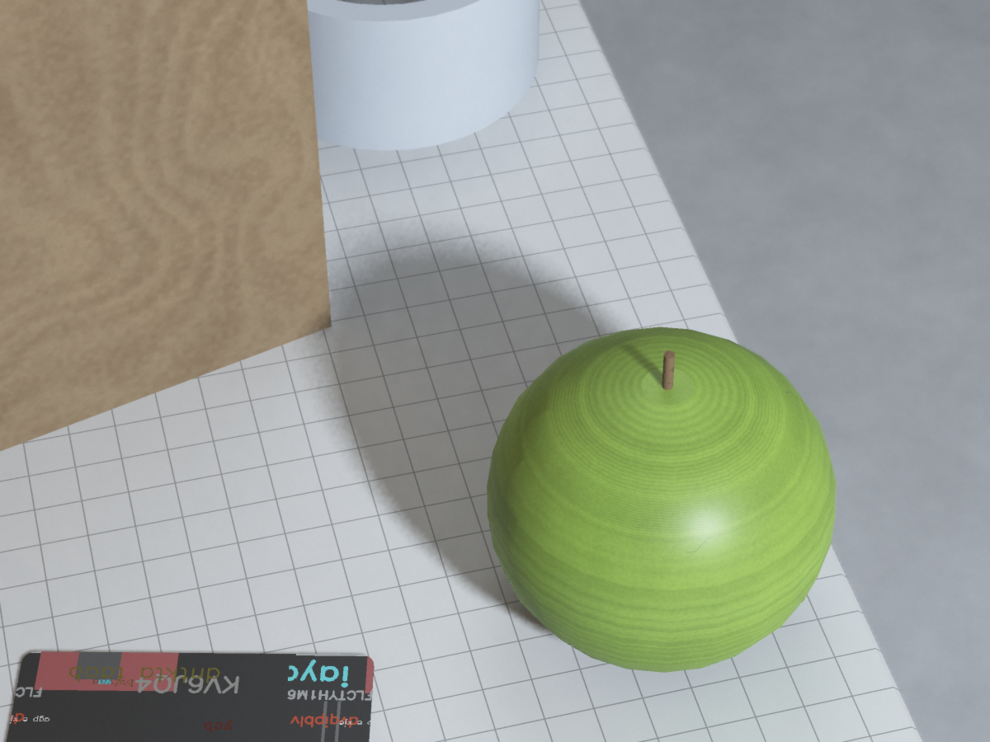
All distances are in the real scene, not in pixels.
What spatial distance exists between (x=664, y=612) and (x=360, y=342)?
159 millimetres

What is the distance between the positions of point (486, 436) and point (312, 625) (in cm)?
7.7

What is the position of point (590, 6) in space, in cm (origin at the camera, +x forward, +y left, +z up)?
(194.5, -7.5, 28.7)

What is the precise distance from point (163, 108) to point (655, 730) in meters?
0.192

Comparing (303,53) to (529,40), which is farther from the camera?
(529,40)

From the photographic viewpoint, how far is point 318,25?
0.710 m

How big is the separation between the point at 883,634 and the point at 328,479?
91.0 cm

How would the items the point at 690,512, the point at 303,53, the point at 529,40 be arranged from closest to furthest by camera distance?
the point at 690,512
the point at 303,53
the point at 529,40

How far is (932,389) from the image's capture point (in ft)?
5.402

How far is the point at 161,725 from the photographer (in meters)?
0.589

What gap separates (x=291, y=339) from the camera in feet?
2.233

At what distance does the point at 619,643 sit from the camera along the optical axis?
56.5 centimetres

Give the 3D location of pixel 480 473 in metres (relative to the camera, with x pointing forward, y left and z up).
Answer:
(0.646, 0.004, -0.027)

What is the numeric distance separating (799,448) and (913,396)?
3.601ft

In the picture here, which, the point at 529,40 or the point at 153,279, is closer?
the point at 153,279

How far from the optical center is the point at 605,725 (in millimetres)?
589

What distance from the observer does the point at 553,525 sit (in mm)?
558

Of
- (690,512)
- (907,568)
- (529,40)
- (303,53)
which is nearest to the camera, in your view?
(690,512)

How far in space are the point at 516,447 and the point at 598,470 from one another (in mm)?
26

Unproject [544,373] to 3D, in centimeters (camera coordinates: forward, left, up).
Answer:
(58.3, -1.2, -0.1)

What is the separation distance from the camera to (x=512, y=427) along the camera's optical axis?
0.577m

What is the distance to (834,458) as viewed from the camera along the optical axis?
1603 mm
